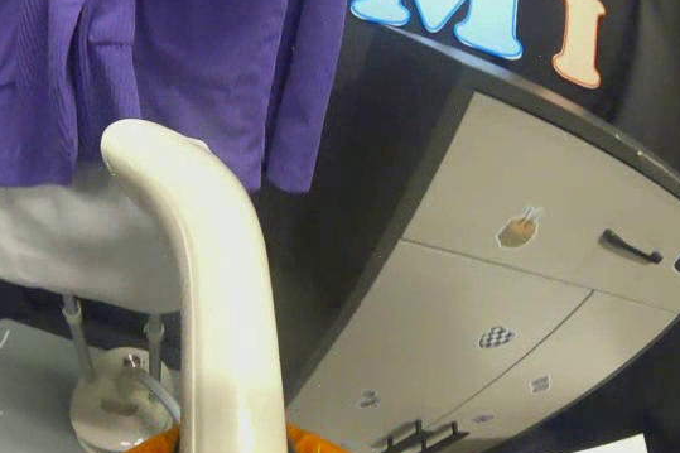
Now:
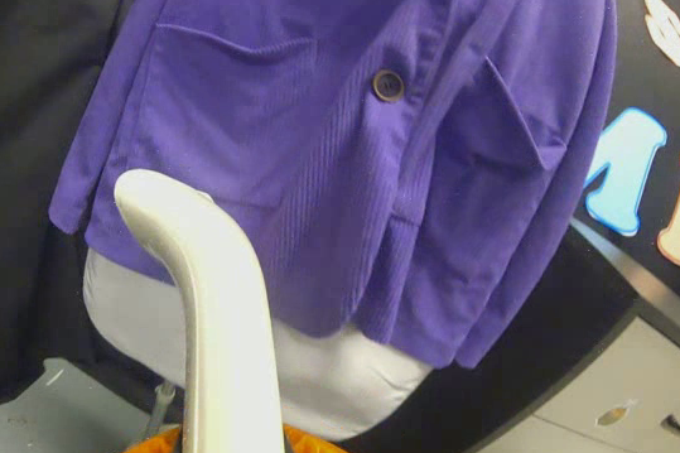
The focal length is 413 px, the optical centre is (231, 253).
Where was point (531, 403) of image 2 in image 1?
[395, 219]
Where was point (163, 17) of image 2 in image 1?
out of view
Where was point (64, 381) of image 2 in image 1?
[13, 340]
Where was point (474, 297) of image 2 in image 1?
[248, 104]
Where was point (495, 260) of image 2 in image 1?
[253, 60]
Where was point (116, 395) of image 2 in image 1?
[55, 335]
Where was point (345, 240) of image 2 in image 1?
[56, 81]
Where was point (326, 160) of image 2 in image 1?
[36, 24]
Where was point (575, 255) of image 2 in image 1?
[403, 59]
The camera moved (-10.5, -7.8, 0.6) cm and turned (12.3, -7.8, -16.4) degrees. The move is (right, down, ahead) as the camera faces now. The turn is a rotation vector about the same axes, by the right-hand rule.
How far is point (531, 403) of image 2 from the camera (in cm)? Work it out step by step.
In image 1: (395, 219)
Lens distortion: too large to triangulate
Depth ≈ 27.2 cm
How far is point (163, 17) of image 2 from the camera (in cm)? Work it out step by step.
In image 1: out of view, so can't triangulate
Depth ≈ 25.4 cm
